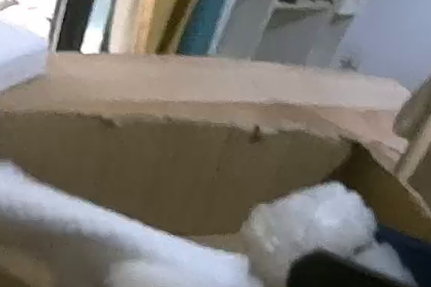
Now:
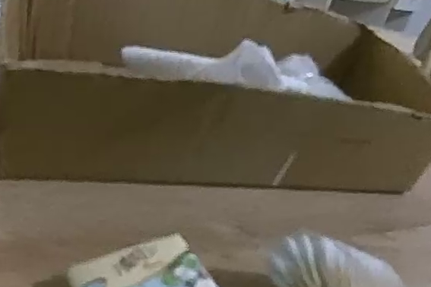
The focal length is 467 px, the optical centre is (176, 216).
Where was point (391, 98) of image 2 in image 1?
hidden
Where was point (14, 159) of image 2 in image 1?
out of view
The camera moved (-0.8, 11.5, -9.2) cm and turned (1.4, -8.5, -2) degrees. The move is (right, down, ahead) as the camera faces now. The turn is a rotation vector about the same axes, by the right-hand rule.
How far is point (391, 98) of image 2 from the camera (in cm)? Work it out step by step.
In image 1: hidden, so can't triangulate
Depth ≈ 30.1 cm
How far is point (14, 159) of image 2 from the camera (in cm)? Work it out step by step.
In image 1: out of view, so can't triangulate
Depth ≈ 20.3 cm
